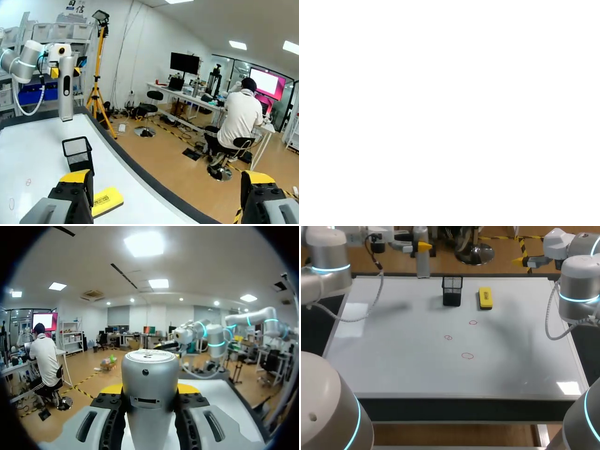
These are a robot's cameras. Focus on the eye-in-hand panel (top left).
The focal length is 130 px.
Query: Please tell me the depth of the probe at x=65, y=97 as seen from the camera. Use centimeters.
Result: 32.1 centimeters
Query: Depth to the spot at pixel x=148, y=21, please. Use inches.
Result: 104.2 inches
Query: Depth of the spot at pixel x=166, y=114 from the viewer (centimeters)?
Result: 268.2 centimeters
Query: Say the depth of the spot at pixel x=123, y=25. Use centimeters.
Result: 233.9 centimeters
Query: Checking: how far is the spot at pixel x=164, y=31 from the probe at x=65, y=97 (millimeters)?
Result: 3533 millimeters
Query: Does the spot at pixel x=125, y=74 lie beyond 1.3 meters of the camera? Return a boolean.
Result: true
